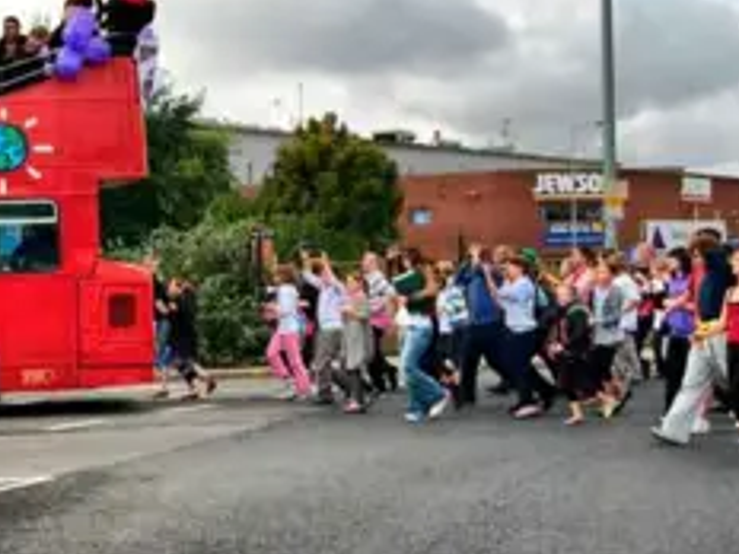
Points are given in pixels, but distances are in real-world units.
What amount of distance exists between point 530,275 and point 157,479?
24.0 feet

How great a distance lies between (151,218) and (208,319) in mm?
36566

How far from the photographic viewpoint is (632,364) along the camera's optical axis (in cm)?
1946

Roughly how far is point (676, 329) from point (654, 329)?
5.36 meters

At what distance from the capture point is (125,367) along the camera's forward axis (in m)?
19.1

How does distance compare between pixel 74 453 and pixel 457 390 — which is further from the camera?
pixel 457 390

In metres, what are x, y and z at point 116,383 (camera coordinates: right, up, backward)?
(-2.81, -1.19, -19.05)

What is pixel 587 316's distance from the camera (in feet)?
59.1

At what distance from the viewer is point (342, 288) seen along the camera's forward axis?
20312mm

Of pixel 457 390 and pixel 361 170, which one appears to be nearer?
pixel 457 390

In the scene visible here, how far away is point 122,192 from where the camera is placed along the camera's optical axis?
211 feet

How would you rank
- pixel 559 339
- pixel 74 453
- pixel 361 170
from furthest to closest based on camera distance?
pixel 361 170 → pixel 559 339 → pixel 74 453

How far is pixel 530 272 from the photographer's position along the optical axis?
61.5 feet

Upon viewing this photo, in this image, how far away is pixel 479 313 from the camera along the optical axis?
18772mm

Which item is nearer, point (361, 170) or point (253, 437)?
point (253, 437)

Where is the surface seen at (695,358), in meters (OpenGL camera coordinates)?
(2.67, -0.66, -14.67)

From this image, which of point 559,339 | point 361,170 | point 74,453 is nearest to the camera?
point 74,453

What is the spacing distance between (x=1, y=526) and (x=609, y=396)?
31.2 feet

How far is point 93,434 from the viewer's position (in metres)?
16.5

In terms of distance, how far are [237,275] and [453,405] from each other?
432 inches

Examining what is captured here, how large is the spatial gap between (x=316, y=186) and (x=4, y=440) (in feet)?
188

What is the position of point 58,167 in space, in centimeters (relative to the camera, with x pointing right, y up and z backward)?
(-344, 122, -1889)

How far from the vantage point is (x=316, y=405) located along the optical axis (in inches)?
800
